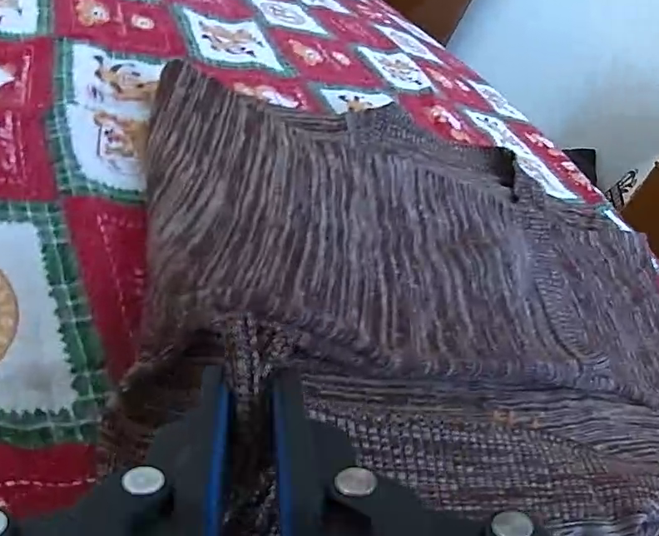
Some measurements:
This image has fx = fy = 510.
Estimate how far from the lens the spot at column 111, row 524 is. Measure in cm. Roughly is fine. 6
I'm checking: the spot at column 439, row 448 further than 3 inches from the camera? Yes.
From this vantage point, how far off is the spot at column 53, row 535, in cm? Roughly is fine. 6
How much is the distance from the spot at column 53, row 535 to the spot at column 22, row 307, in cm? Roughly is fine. 10
